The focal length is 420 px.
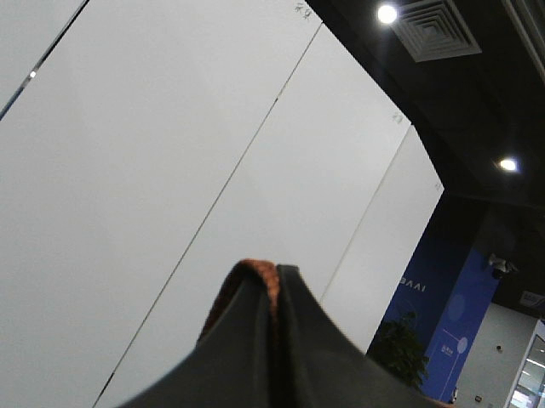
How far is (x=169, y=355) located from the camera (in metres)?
0.905

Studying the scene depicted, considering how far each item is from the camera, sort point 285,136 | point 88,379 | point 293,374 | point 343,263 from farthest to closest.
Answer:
point 343,263, point 285,136, point 88,379, point 293,374

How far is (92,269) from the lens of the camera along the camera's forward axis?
2.632 feet

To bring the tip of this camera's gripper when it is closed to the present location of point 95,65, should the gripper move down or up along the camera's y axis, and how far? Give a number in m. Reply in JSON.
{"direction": "up", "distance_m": 0.246}

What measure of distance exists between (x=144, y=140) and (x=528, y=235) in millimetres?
5995

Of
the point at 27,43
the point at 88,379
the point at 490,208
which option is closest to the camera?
the point at 27,43

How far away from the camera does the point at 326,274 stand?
1120 millimetres

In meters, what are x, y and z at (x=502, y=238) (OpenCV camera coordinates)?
(3.009, 0.687, 5.495)

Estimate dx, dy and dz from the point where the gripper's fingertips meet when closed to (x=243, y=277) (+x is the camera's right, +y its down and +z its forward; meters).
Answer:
(-0.007, -0.008, -0.012)

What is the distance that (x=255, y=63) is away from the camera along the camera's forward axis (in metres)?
0.918

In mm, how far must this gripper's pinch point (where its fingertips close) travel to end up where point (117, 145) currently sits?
743

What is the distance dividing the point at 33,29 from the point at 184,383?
79.3cm

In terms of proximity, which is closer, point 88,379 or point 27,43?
point 27,43

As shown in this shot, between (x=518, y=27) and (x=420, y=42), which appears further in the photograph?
(x=420, y=42)

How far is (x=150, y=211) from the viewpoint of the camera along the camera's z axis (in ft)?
2.785

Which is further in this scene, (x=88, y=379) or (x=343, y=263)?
(x=343, y=263)

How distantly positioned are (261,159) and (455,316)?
16.602ft

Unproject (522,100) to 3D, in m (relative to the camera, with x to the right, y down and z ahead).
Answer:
(1.877, -0.634, 3.163)

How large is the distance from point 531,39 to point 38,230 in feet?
8.118

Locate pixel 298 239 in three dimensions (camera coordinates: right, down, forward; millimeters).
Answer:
(70, 136, 1056)

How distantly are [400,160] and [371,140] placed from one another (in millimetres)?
155

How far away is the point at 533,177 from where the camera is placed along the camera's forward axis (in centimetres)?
394.9

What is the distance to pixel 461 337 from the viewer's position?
5.315m

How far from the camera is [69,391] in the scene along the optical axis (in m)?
0.800

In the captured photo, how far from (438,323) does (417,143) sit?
4.395 metres

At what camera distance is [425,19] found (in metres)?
2.819

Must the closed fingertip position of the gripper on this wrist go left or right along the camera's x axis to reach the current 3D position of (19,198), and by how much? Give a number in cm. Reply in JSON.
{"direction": "left", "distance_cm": 43.0}
